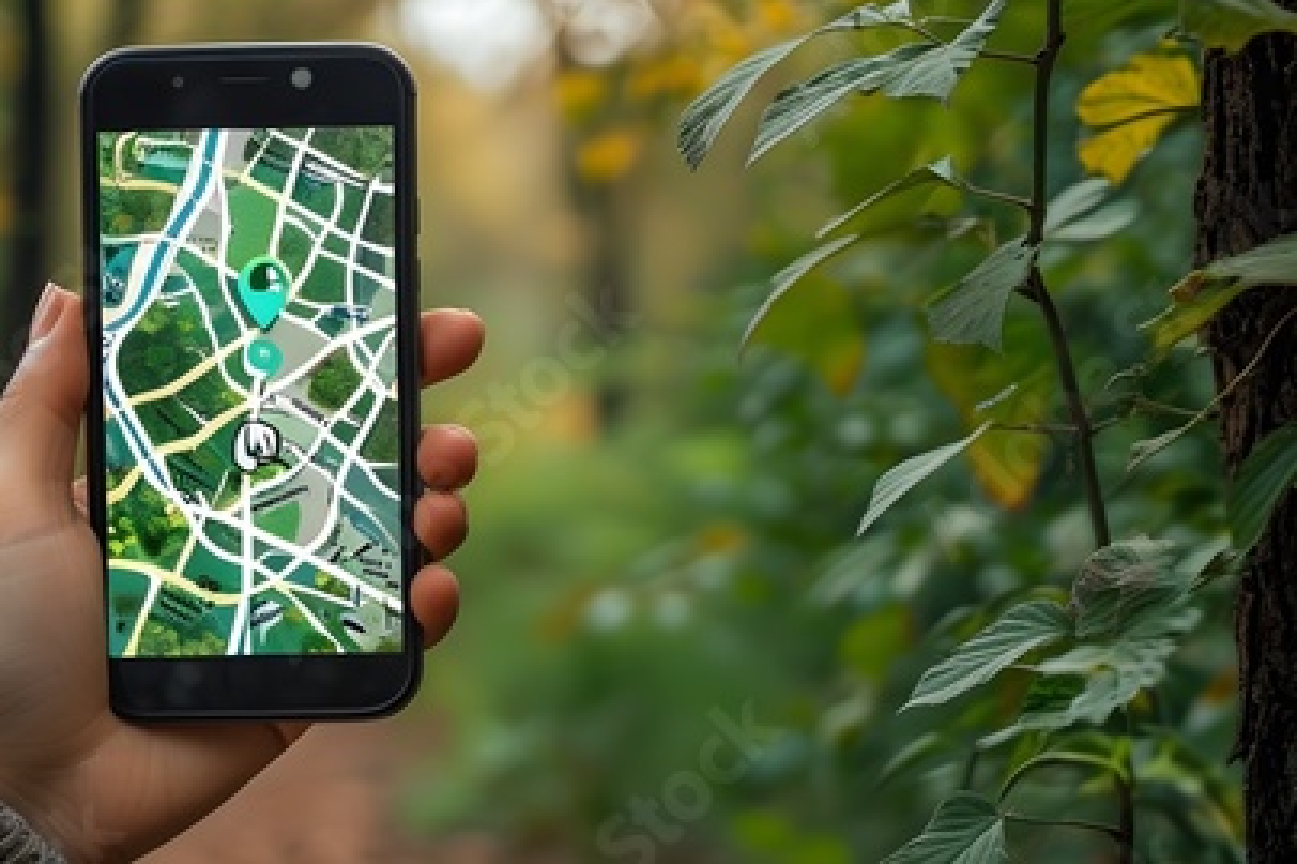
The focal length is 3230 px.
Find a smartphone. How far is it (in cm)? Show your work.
Location: (255, 374)
Opposite edges: (242, 46), (261, 714)
Apparent span = √((261 − 242)² + (714 − 46)²) = 668 px
Actual span ≈ 14.3 cm
Distance = focal length × actual span ÷ apparent span = 3230 × 14.3 ÷ 668 = 69.1 cm
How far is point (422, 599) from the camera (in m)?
0.683
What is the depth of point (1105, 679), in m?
0.540
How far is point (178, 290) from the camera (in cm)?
69.0
